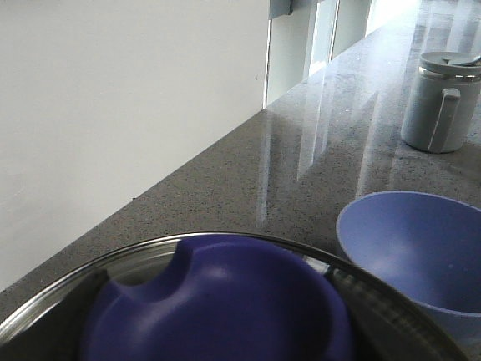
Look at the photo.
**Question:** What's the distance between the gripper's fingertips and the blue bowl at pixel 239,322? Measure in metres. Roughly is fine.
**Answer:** 0.02

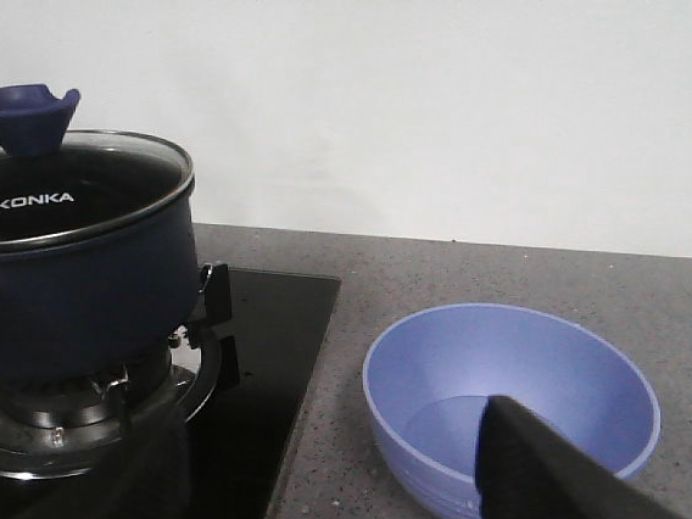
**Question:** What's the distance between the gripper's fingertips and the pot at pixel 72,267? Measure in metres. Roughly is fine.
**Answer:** 0.22

